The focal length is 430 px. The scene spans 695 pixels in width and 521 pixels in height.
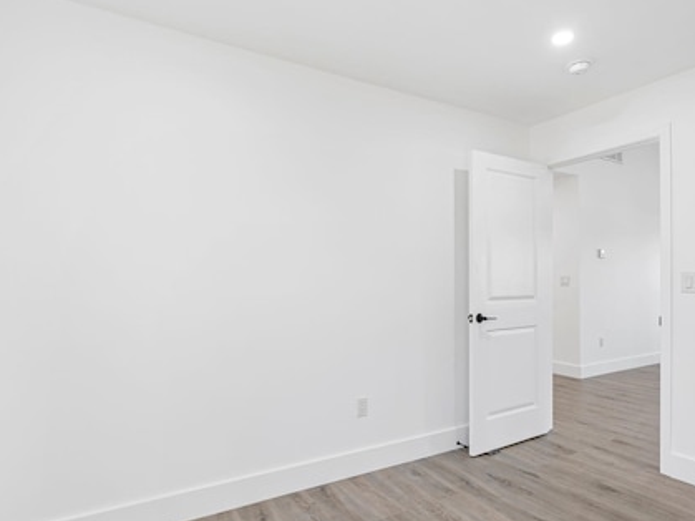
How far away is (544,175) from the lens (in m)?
3.46

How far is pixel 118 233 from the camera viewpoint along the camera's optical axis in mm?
2149

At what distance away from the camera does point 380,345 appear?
2819 millimetres

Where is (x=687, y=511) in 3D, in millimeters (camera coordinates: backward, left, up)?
(-2116, -1824, -1349)

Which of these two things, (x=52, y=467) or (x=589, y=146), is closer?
(x=52, y=467)

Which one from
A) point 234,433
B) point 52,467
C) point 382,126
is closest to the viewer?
point 52,467

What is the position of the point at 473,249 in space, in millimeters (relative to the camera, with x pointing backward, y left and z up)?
(-2982, -890, 63)

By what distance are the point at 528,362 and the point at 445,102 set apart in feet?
6.76

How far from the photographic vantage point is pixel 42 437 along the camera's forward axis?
6.30 ft

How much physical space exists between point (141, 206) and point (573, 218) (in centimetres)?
498

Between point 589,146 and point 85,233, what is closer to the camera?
point 85,233

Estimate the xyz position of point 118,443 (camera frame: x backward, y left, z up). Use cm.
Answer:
(-205, 111, -90)

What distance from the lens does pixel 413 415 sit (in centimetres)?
289

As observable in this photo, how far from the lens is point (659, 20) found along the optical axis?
7.27ft

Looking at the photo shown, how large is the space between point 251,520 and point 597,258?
5210 mm

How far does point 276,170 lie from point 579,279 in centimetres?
430

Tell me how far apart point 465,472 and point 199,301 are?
1961mm

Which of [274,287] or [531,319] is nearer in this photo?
[274,287]

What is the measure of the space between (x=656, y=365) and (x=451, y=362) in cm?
454

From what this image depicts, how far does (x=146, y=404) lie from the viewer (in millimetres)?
2131

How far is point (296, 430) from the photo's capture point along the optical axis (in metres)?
2.48

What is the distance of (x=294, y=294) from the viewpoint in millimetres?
2558

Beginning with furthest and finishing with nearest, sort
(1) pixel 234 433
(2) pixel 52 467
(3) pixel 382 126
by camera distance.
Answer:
(3) pixel 382 126
(1) pixel 234 433
(2) pixel 52 467
